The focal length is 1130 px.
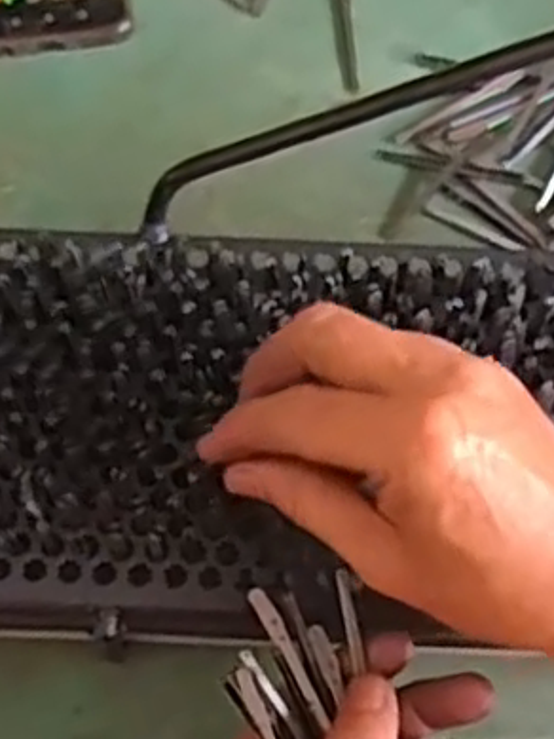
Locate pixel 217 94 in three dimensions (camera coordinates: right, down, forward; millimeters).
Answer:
(-28, -125, 534)

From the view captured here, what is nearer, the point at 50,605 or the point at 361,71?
the point at 50,605

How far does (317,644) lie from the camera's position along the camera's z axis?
0.351m

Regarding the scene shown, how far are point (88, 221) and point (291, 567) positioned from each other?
20.1 centimetres

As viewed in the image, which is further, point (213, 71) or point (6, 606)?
point (213, 71)

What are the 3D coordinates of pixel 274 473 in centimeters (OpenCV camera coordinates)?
(-0.1, 3.1, 33.5)

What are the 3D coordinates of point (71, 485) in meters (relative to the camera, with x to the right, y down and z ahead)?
(-0.069, 0.039, 0.374)

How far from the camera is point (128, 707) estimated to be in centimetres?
41.0

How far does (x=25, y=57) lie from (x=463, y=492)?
1.124 feet

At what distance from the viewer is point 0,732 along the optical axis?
414mm

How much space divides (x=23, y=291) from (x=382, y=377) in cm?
14.8

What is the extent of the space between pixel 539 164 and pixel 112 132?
0.633 ft

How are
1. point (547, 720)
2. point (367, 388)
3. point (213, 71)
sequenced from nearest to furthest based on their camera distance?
point (367, 388) < point (547, 720) < point (213, 71)

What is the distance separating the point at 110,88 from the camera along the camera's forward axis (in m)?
0.530

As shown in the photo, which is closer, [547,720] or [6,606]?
[6,606]

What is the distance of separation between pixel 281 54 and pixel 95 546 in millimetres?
276

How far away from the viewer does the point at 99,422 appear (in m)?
0.374

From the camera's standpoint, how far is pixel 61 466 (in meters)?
0.374

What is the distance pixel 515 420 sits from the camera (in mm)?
305

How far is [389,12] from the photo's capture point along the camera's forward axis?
1.835 ft

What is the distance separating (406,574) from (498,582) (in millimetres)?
28

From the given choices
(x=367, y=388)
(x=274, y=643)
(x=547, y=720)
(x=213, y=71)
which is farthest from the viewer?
(x=213, y=71)

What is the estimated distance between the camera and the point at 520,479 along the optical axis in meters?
0.298
